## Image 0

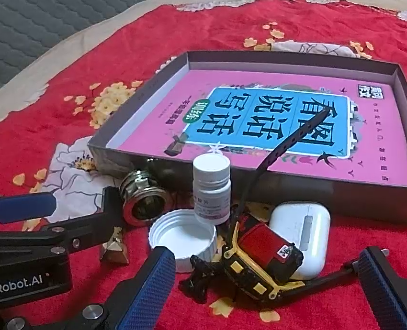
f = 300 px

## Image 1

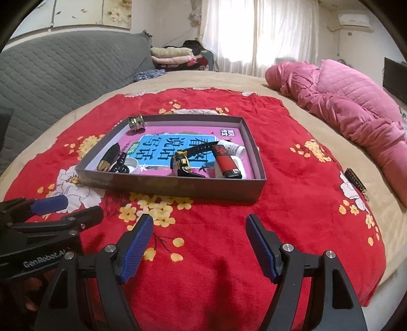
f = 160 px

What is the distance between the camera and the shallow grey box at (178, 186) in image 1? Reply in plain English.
About 7.9 inches.
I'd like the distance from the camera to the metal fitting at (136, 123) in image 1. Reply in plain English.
The camera is 13.1 inches from the metal fitting at (136, 123) in image 1.
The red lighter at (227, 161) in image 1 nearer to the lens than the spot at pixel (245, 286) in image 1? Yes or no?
no
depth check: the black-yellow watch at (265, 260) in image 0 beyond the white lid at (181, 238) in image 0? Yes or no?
no
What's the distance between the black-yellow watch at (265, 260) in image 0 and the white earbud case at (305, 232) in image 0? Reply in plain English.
I get 1.4 inches.
